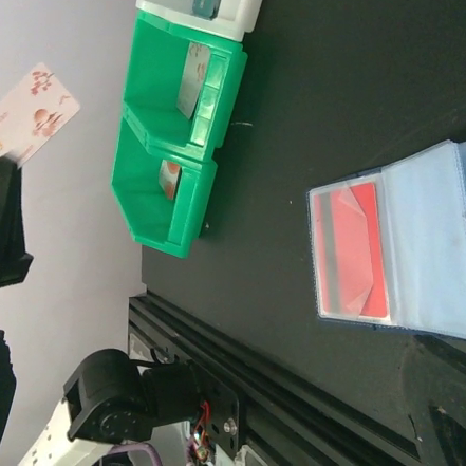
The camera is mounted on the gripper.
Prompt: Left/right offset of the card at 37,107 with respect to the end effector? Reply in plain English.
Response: For the fingers to line up with the card at 37,107, the hand should shift 133 mm to the left.

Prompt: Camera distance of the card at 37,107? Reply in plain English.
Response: The range from the camera to the card at 37,107 is 329 mm.

